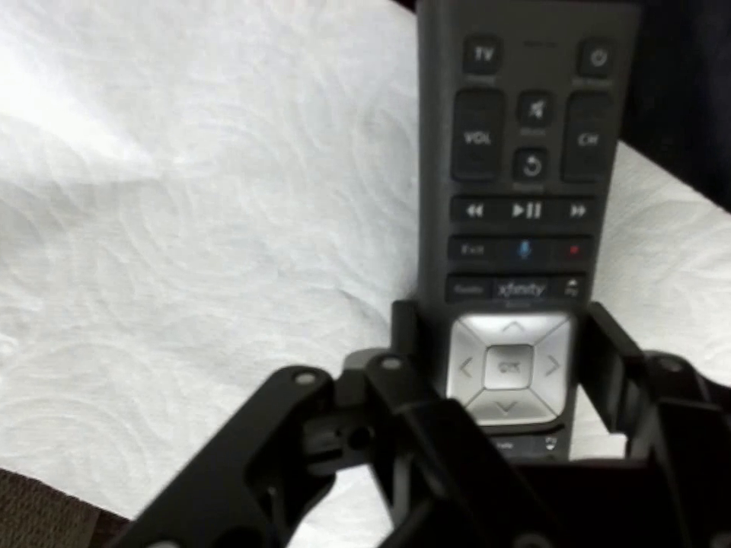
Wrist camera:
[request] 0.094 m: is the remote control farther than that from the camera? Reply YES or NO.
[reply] YES
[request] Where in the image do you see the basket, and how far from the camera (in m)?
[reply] no basket visible
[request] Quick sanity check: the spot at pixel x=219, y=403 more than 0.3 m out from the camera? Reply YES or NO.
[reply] NO
